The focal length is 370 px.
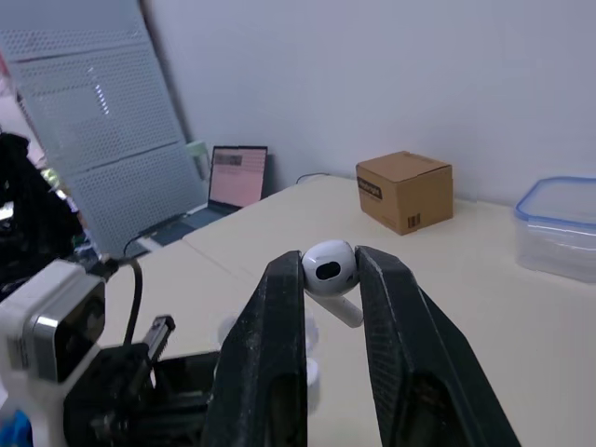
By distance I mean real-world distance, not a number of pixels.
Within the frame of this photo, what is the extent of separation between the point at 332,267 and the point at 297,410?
41 mm

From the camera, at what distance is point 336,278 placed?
96 millimetres

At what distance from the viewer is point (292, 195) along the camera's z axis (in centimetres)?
86.4

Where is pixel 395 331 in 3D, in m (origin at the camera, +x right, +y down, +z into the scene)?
(0.017, 0.019, 0.065)

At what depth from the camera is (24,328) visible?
0.152m

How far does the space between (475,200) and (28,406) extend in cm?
68.6

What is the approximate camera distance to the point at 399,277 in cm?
7.8

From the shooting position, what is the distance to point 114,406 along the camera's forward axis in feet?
0.547

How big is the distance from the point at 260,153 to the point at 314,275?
1.073 metres

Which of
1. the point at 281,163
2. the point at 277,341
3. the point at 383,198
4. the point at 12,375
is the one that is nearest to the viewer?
the point at 277,341

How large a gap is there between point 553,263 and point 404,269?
0.473 m

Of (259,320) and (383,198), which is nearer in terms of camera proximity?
(259,320)

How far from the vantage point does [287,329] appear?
0.066 m

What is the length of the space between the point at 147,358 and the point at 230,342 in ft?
0.529

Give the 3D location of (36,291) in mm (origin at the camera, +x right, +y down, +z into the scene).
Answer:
(-121, 31, 163)

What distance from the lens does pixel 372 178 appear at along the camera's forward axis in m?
0.651

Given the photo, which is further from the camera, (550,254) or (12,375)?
(550,254)

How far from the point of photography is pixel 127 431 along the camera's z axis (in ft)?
0.553

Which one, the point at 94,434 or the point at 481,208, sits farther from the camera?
the point at 481,208

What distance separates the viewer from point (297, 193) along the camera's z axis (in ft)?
2.854

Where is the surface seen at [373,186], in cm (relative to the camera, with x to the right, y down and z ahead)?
(13.0, -6.7, 65.3)

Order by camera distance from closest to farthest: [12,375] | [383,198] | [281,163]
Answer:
[12,375] → [383,198] → [281,163]
